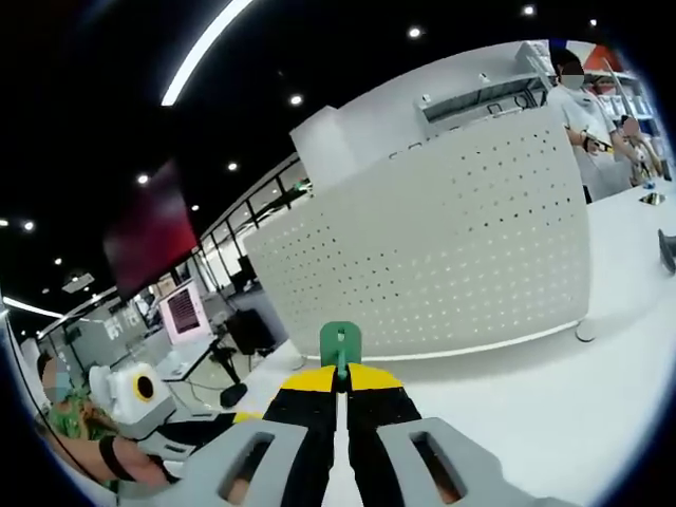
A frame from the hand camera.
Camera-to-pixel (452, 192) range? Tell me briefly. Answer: About 0.28 metres.
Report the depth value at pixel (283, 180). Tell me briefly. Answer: Approximately 3.93 metres.
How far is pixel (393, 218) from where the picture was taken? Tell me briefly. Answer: 0.34 metres from the camera.
